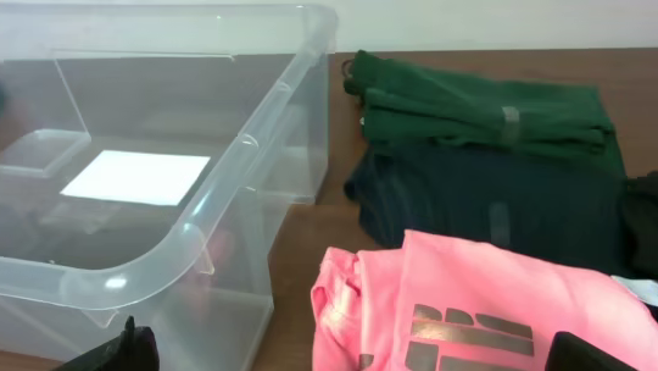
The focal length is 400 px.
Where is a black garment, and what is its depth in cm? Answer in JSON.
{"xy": [529, 203], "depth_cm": 28.5}
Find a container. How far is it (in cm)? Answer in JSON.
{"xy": [148, 108], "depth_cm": 39.5}
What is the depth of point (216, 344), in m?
0.21
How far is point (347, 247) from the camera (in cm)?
30.6
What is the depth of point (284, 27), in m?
0.32
